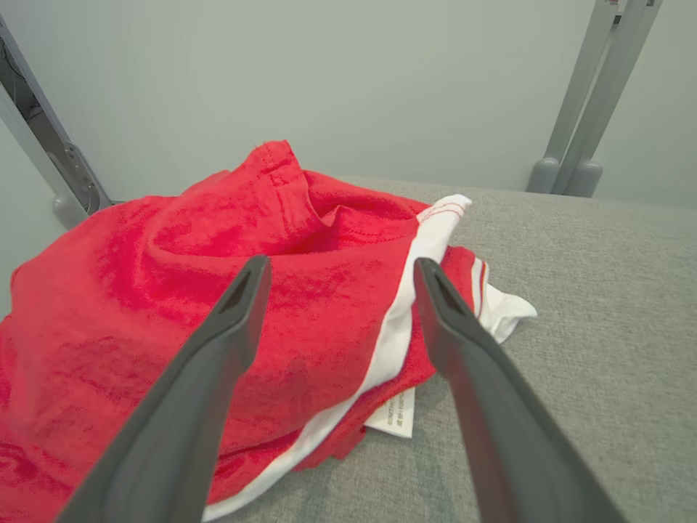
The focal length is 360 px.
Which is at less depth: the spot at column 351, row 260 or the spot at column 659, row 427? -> spot at column 351, row 260
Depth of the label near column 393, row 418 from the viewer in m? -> 0.166
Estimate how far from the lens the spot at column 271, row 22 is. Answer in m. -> 0.533
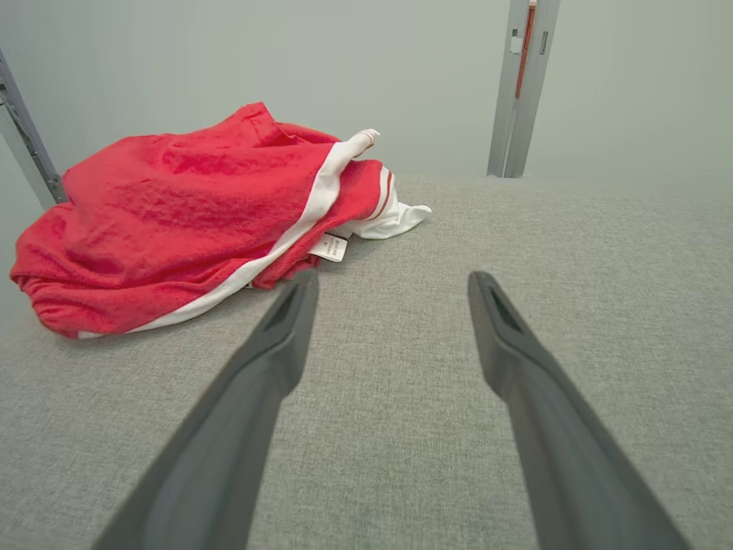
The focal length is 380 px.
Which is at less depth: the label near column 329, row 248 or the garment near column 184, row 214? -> garment
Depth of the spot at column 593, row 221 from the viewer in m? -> 0.332
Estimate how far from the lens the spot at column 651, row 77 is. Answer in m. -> 0.612
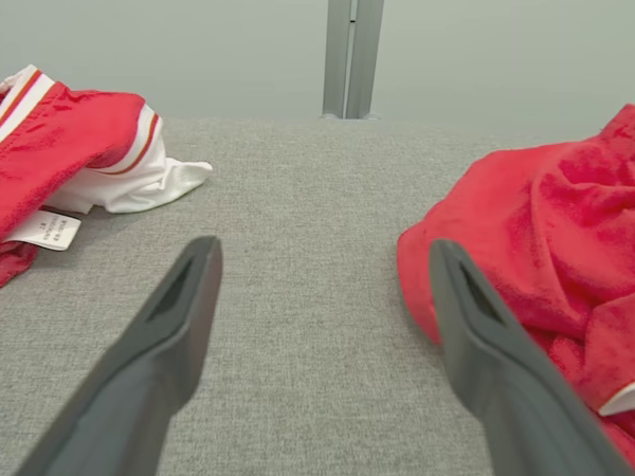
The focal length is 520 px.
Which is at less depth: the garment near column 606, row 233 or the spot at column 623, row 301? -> spot at column 623, row 301
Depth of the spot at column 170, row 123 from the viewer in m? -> 0.431
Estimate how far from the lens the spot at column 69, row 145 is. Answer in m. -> 0.268
